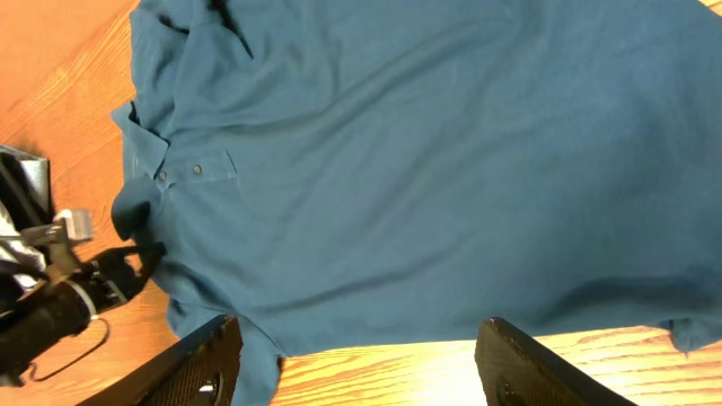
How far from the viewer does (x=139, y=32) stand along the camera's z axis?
1.451 ft

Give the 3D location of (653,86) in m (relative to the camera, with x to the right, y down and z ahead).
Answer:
(0.222, -0.086, 0.271)

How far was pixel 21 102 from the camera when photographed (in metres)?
0.680

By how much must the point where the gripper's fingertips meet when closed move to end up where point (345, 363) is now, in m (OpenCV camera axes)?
(-0.014, 0.150, 0.321)

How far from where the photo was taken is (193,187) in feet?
1.621

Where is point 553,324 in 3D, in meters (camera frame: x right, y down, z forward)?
(0.169, 0.106, 0.315)

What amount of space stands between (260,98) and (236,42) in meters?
0.067

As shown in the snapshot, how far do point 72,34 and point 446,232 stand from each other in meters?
0.632

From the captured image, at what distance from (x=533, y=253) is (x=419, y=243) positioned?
0.102 metres

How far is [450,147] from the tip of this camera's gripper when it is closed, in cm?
27.5

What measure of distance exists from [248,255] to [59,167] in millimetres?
456

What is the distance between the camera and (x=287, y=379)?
1.499 ft

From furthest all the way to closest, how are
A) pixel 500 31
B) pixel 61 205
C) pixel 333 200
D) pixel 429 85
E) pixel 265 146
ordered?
pixel 61 205, pixel 265 146, pixel 333 200, pixel 429 85, pixel 500 31

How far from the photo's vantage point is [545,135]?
306mm

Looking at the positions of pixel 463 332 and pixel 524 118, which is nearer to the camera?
pixel 524 118

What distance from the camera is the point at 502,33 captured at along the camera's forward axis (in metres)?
0.313

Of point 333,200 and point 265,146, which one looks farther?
point 265,146

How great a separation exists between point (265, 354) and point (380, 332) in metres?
0.171

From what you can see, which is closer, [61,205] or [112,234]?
[112,234]

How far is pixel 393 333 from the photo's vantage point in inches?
15.13

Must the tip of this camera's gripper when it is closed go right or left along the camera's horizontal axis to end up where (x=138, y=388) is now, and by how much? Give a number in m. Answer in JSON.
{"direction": "left", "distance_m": 0.035}

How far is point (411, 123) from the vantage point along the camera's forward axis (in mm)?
356

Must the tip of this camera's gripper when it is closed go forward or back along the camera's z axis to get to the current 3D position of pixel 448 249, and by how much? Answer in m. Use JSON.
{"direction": "forward", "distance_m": 0.255}

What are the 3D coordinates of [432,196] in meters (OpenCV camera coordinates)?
(0.072, -0.004, 0.353)

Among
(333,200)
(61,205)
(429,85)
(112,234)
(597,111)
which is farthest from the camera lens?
(61,205)

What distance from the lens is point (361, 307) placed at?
0.397m

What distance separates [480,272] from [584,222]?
97 mm
